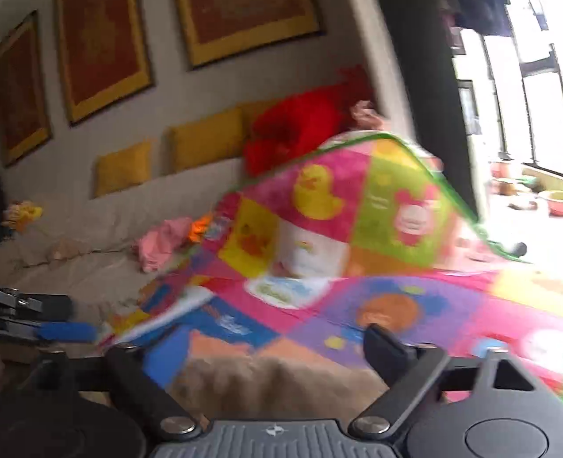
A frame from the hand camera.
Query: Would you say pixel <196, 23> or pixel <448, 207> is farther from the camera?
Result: Pixel <196, 23>.
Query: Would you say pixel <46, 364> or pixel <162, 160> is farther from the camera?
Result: Pixel <162, 160>.
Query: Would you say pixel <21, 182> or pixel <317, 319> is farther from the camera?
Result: Pixel <21, 182>.
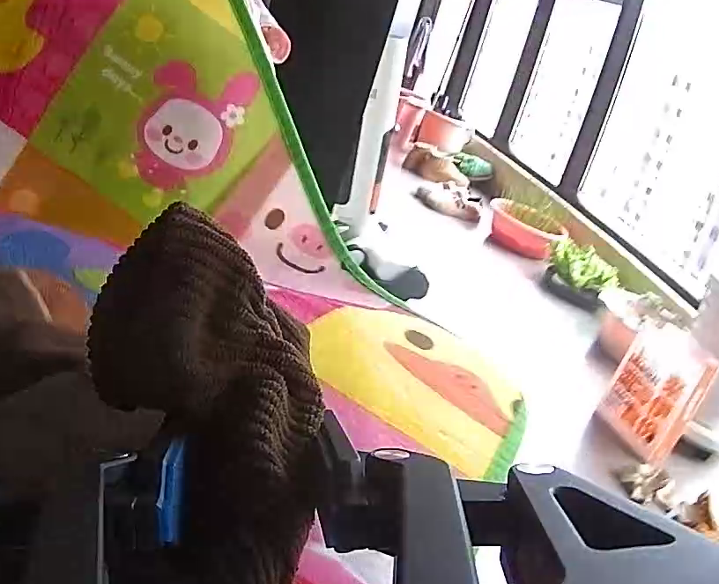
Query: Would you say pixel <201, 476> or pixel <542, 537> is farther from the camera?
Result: Pixel <201, 476>.
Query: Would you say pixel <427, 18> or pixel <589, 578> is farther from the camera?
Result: Pixel <427, 18>.
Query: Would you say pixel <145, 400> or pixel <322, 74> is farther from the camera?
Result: Pixel <322, 74>.
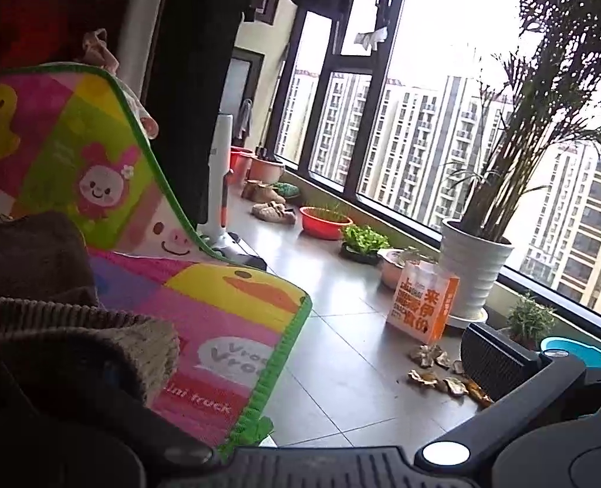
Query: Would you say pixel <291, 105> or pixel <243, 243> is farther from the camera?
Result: Pixel <291, 105>.
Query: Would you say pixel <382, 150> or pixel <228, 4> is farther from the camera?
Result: Pixel <382, 150>.
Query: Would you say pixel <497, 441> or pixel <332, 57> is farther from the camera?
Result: Pixel <332, 57>.
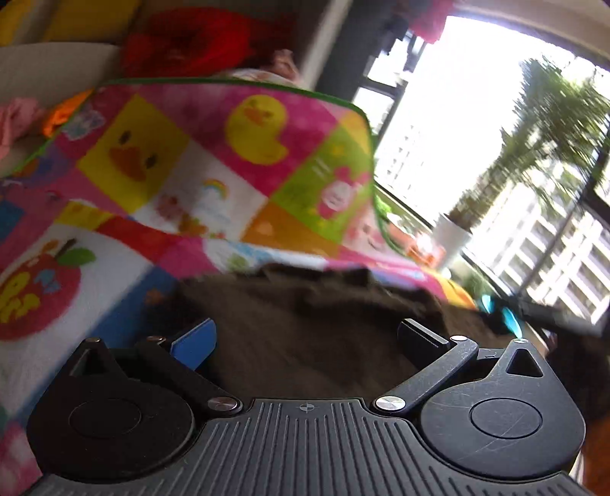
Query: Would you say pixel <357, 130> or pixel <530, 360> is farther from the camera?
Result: Pixel <357, 130>.
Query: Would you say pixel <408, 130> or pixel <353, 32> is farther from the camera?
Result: Pixel <408, 130>.
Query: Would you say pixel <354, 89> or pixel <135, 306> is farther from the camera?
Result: Pixel <354, 89>.
